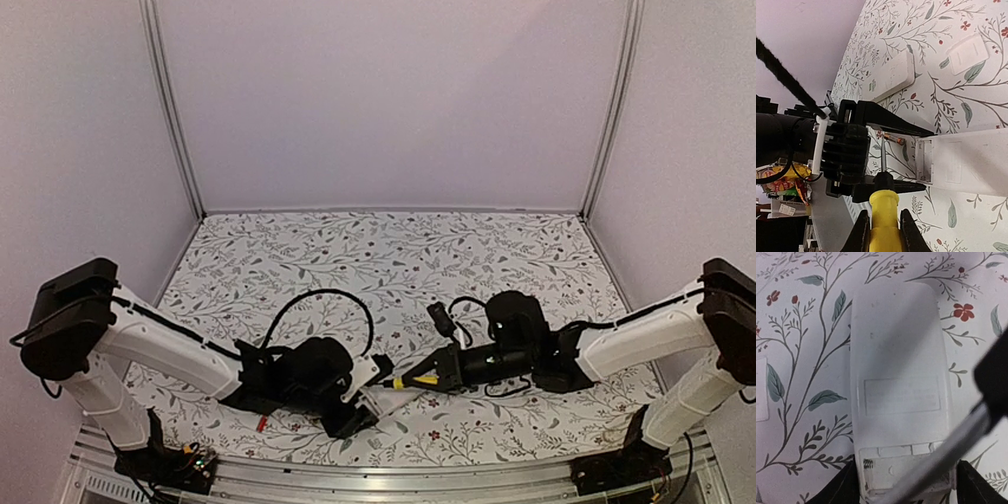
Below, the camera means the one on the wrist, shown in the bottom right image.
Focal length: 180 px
A grasp on the white plastic remote control @ (896, 359) requires a jaw opening of about 2.1 inches.
The depth of the white plastic remote control @ (896, 359) is 3.8 inches.
